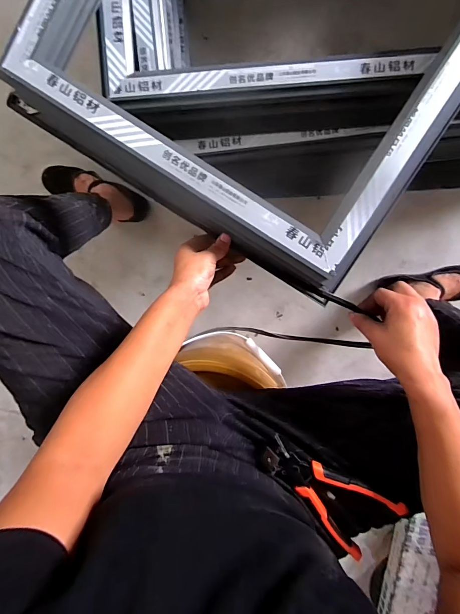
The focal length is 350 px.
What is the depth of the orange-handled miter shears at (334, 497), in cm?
42.7
